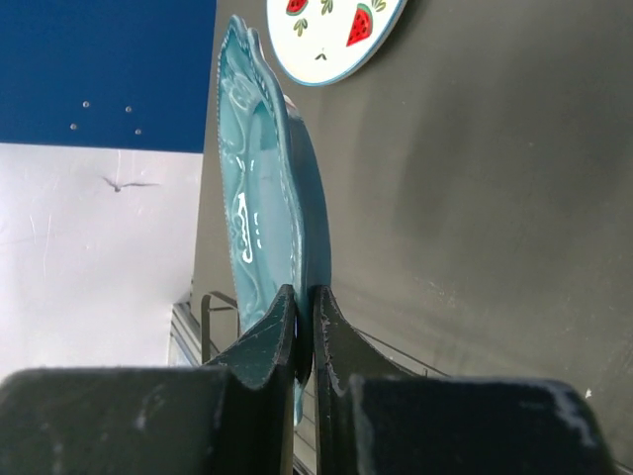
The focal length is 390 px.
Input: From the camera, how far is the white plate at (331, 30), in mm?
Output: 365 mm
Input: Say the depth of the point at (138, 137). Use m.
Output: 0.575 m
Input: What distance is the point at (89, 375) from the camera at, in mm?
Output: 34 mm
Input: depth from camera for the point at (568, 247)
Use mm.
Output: 234 mm
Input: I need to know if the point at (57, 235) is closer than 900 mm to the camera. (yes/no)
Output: yes
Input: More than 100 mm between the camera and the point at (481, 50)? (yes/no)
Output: yes
